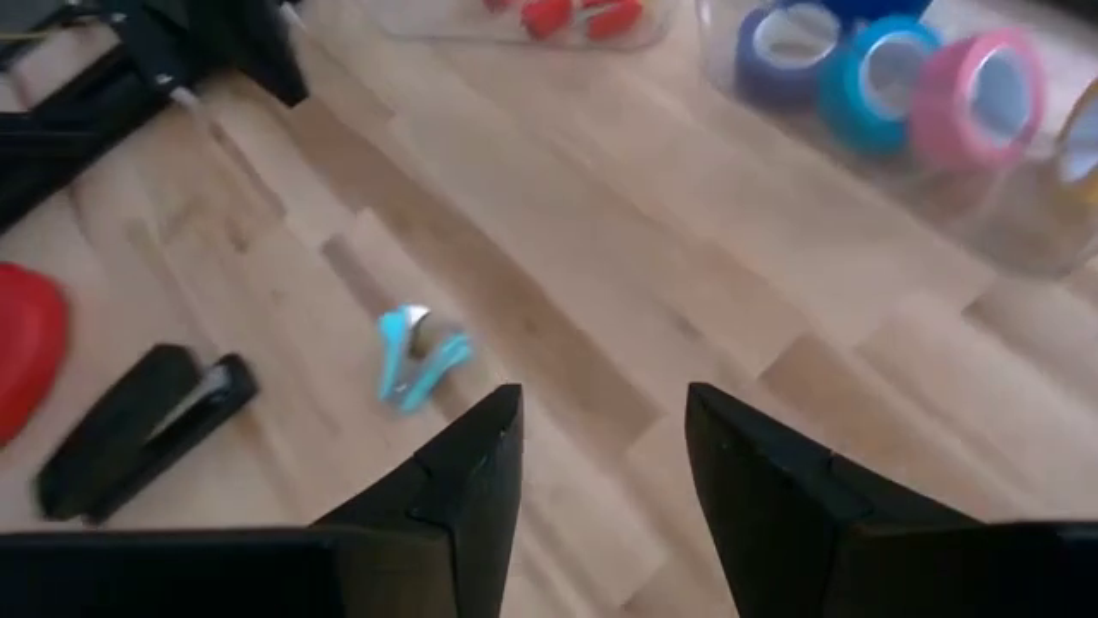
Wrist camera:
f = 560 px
If a cloth is pulled across the picture starting from the left edge, which gets covered first: the blue tape roll at (863, 105) or the black stapler at (168, 402)?
(A) the blue tape roll (B) the black stapler
(B) the black stapler
If this photo is mirrored horizontally, which side of the blue tape roll at (863, 105) will the teal staple remover at (429, 345) be on, left or right?
(A) right (B) left
(A) right
Suppose the black stapler at (168, 402) was accidentally set down in the teal staple remover at (429, 345)'s spot. To return it, should it go left or right in this view?
(A) left (B) right
(A) left
